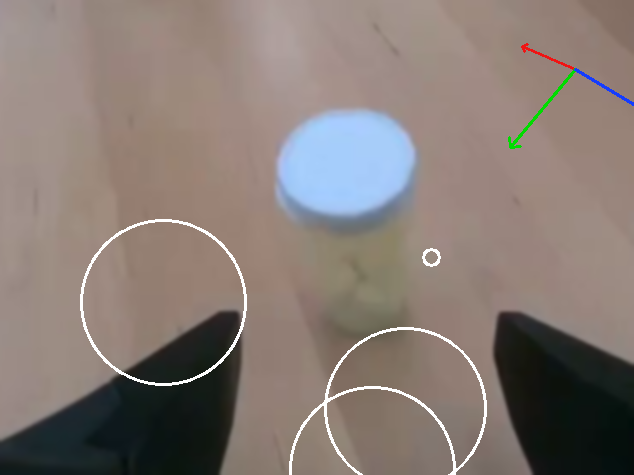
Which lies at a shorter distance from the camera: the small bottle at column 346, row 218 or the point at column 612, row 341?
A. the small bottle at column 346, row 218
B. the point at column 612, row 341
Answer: A
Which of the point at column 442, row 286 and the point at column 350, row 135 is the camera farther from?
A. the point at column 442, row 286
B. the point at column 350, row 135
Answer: A
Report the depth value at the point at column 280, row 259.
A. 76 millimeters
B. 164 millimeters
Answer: B
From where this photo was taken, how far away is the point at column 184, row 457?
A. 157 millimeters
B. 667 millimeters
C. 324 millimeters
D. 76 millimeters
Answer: D
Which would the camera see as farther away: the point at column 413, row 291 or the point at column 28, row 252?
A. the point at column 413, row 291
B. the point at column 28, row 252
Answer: B
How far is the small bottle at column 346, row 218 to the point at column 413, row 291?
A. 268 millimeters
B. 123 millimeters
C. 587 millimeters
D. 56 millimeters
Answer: D
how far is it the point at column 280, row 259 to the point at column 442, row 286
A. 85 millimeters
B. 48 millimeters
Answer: B
